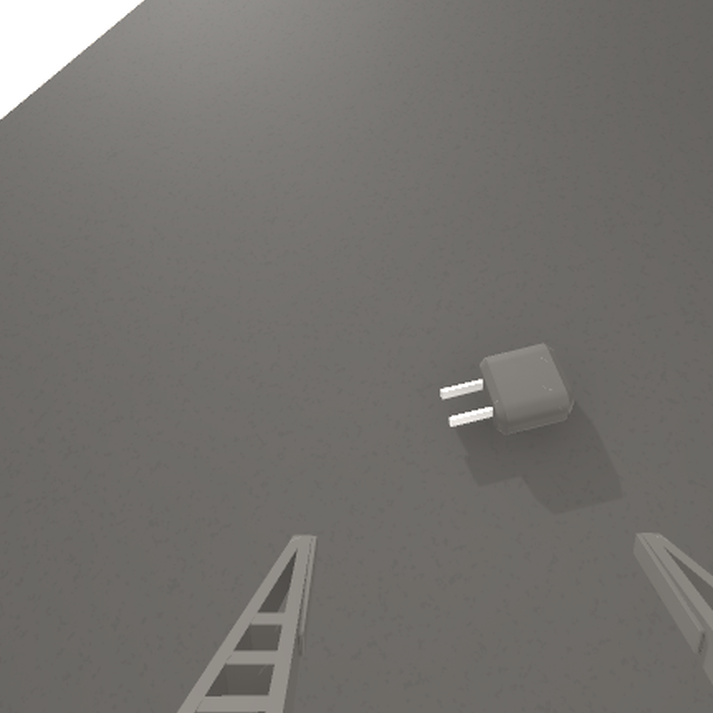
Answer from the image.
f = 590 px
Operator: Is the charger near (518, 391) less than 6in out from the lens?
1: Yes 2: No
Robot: 2
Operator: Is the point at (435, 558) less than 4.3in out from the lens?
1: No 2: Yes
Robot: 1
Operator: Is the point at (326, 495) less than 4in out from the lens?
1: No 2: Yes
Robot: 1
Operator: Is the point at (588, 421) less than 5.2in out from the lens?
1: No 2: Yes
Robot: 1
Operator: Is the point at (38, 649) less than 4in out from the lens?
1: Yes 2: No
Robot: 2
